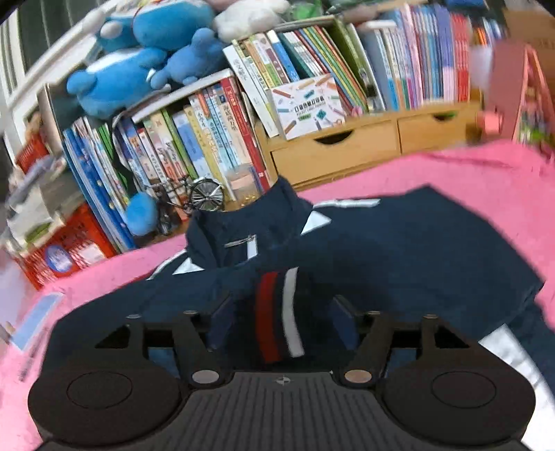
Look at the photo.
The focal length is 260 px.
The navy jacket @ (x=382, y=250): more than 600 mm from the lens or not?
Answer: no
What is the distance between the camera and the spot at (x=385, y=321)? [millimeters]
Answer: around 86 mm
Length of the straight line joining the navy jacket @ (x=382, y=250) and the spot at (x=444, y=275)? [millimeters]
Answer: around 63 mm
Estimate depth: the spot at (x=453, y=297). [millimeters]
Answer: around 173 mm
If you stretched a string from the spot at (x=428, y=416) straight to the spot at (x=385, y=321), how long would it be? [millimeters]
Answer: around 49 mm
